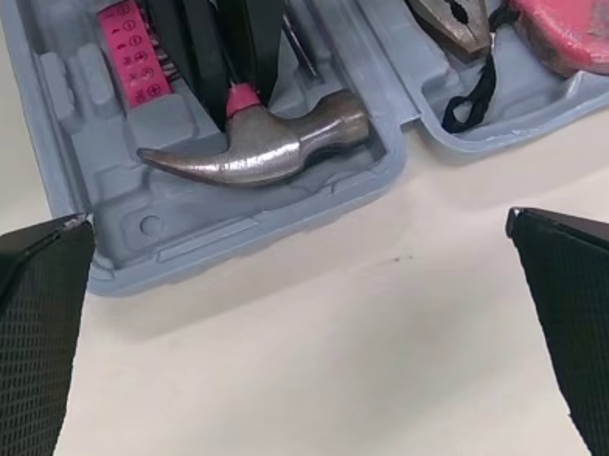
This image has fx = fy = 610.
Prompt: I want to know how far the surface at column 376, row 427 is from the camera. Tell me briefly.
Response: The surface at column 376, row 427 sits about 8.4 inches away.

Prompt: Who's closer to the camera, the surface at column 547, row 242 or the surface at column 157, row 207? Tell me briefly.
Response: The surface at column 547, row 242 is closer.

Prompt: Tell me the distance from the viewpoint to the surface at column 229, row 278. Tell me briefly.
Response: I'd estimate 8.6 inches.

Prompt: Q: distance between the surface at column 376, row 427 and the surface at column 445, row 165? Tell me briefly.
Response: Best guess: 3.8 inches.

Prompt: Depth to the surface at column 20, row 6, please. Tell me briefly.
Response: About 8.9 inches.

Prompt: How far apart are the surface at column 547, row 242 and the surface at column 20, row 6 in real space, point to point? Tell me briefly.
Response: Approximately 8.6 inches.

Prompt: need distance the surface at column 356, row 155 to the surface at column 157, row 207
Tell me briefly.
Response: The distance is about 3.0 inches.

